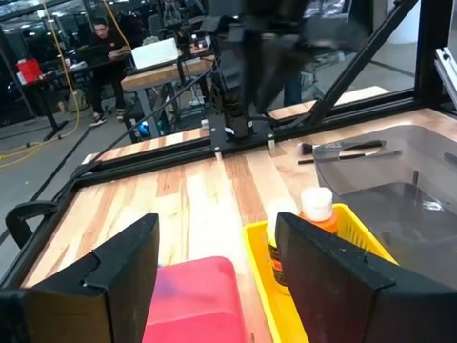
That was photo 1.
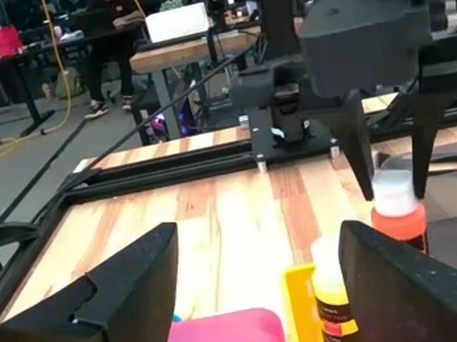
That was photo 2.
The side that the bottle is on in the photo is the right.
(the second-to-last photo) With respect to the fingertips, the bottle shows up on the right side of the frame.
